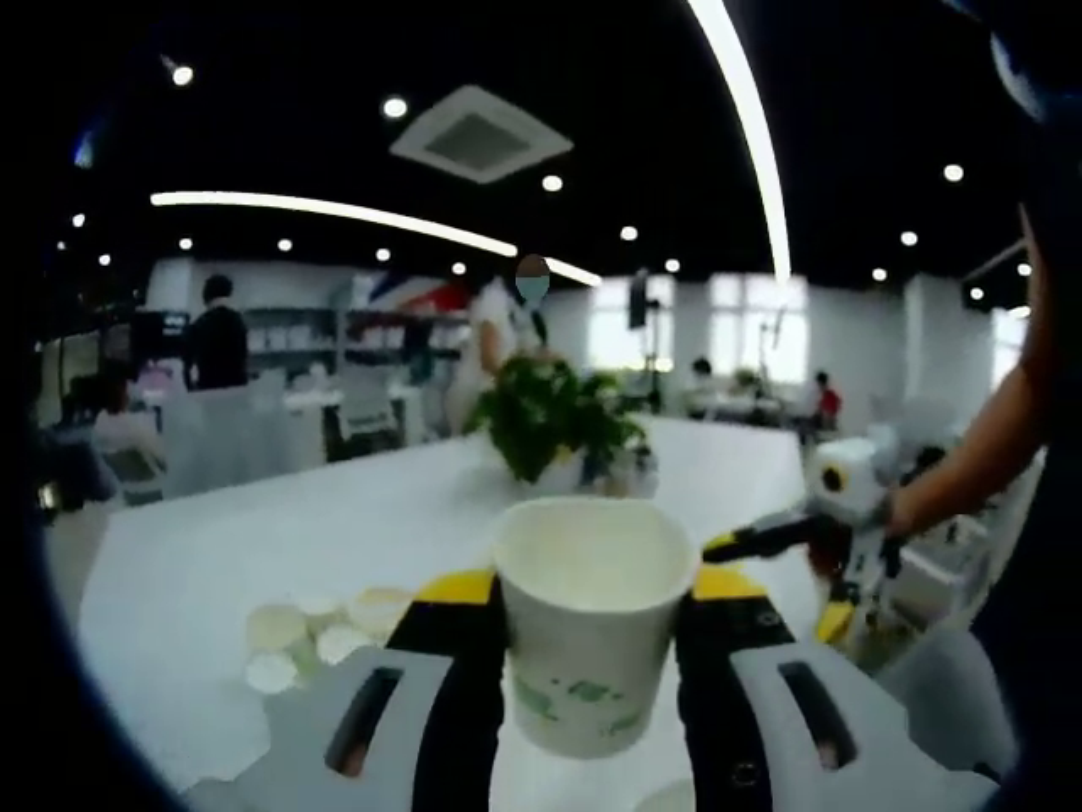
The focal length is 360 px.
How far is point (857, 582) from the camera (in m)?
0.174
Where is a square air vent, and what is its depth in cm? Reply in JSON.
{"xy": [475, 136], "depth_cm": 169.2}
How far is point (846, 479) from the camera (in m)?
0.222
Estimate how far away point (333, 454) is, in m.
2.442
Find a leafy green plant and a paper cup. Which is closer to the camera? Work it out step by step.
Leafy green plant: pixel (543, 413), depth ~ 68.3 cm
Paper cup: pixel (599, 643), depth ~ 7.6 cm
Comparison: 7.6 < 68.3
Closer: paper cup
